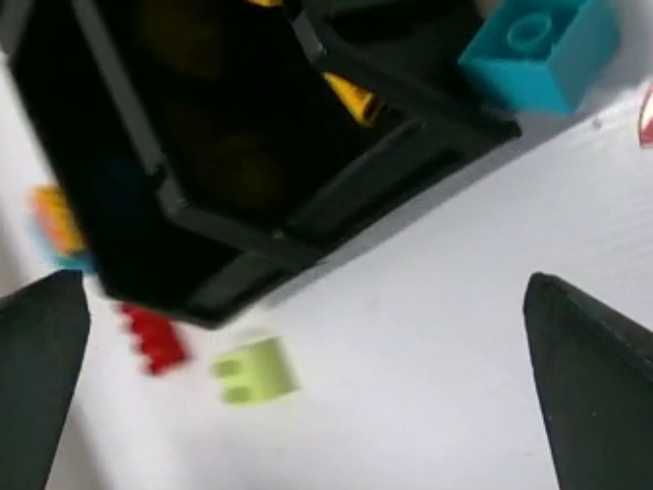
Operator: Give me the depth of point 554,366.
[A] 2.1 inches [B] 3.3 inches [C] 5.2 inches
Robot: C
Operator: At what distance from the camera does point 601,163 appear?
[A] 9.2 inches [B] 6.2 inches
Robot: A
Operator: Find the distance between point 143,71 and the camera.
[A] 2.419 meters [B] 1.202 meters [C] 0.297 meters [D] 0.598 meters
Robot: C
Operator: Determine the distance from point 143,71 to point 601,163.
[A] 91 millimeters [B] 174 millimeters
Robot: B
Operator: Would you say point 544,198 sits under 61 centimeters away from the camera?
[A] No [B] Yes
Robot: B
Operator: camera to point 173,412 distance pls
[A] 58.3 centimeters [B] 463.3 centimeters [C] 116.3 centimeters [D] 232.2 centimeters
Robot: A
